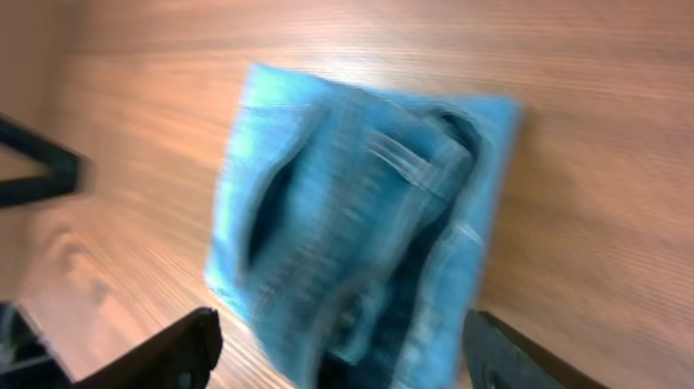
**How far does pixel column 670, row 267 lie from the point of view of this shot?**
200 mm or so.

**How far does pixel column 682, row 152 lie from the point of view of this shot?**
201 mm or so.

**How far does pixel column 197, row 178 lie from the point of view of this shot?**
424 mm or so.

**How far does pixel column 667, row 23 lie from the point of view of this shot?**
208 mm or so.

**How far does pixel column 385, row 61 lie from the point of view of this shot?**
302 mm or so.

